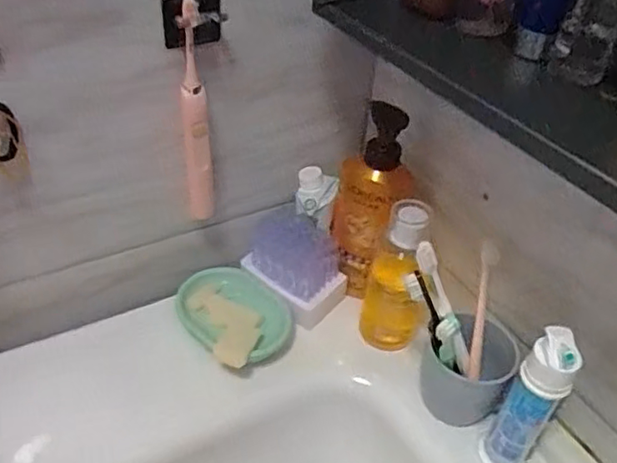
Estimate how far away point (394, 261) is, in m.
0.577
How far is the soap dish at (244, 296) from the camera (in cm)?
65.0
